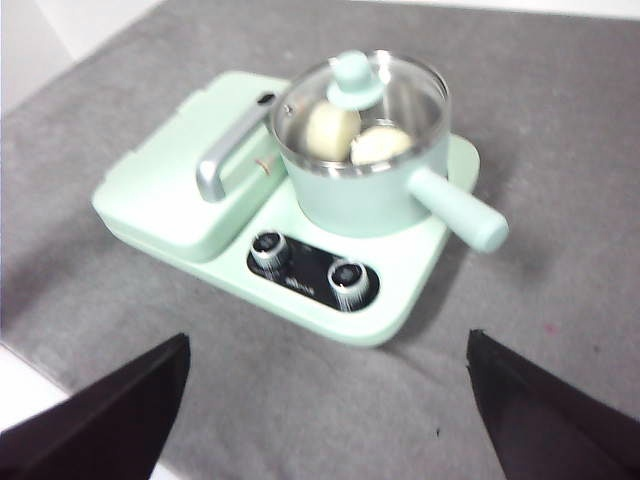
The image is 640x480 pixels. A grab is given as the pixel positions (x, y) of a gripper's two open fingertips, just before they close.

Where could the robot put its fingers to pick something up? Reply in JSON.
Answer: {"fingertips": [[319, 292], [382, 277]]}

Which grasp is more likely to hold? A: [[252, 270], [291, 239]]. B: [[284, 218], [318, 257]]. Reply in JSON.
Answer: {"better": "A", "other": "misses"}

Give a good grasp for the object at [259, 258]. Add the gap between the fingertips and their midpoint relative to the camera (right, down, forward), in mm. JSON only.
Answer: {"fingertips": [[243, 244], [301, 264]], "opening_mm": 66, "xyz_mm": [-52, 14, 418]}

